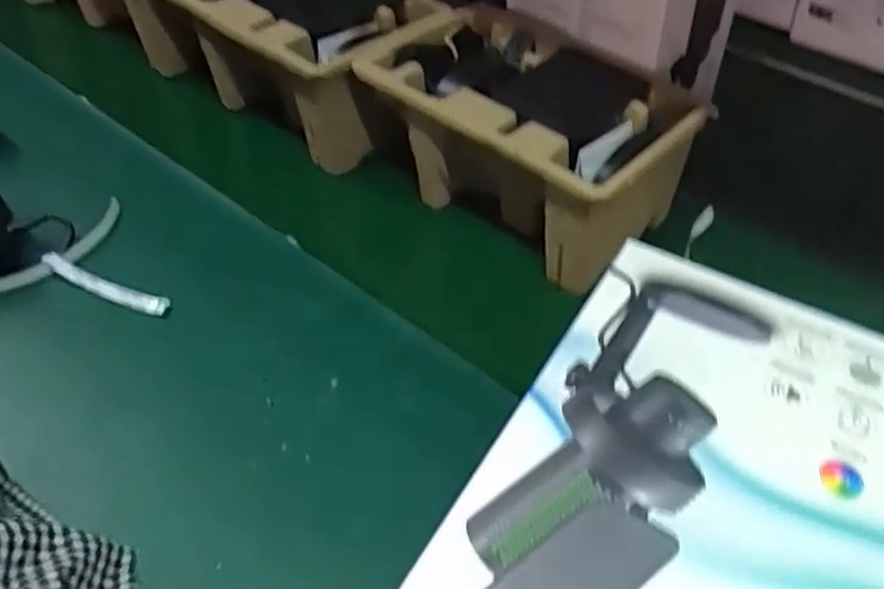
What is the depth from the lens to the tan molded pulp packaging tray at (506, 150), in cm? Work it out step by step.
Edge pixels: (355, 56), (668, 211)
True size parallel to the image plane ≈ 26.4 cm
Size in the image = √((668 - 355)² + (211 - 56)²) = 349 px
Focal length ≈ 730 px
Depth = focal length · true size / size in the image = 730 · 26.4 / 349 = 55.2 cm
